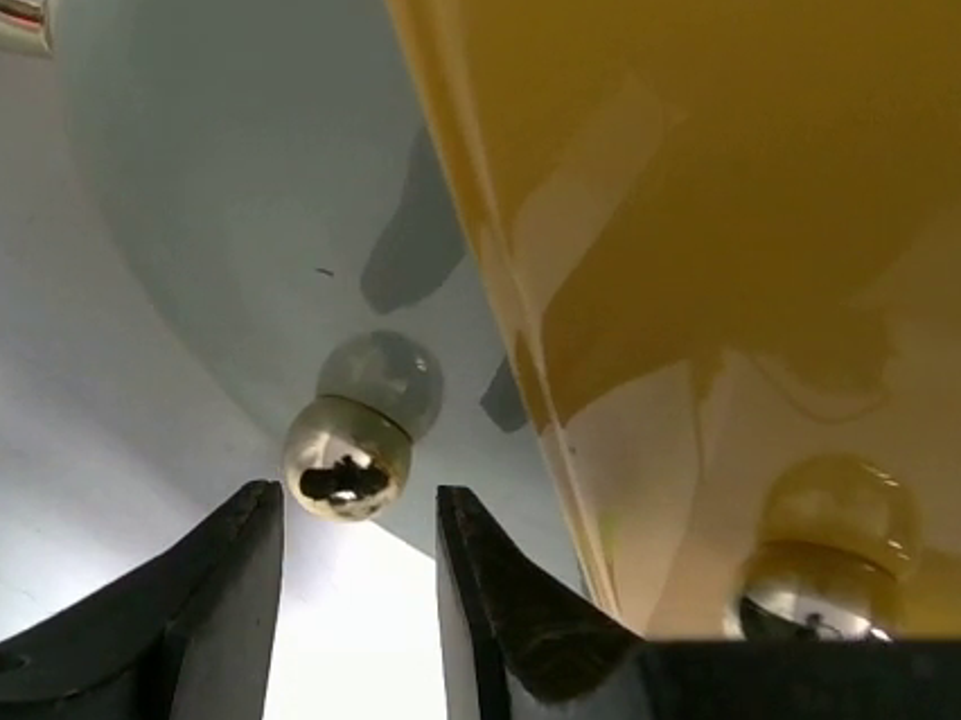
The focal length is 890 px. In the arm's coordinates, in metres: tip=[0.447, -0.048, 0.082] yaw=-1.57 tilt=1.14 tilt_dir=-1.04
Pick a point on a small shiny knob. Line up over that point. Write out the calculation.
Small shiny knob: pixel (348, 457)
Spot straight below the gripper: (357, 503)
Offset right in the image ≈ 0.000 m
Offset up in the image ≈ 0.008 m
Image right, in the arm's axes = (cos(yaw), sin(yaw)) = (cos(-1.57), sin(-1.57)) = (0.001, -1.000)
Image up, in the arm's axes = (-sin(yaw), cos(yaw)) = (1.000, 0.001)
Move = offset right * image right + offset up * image up = 0.000 * (0.001, -1.000) + 0.008 * (1.000, 0.001) = (0.008, 0.000) m
New position = tip + move = (0.447, -0.048) + (0.008, 0.000) = (0.455, -0.048) m
Length of the move = sqrt(0.008^2 + 0.000^2) = 0.008 m
Lined up already (within 0.02 m)? 0.008 < 0.02, so yes
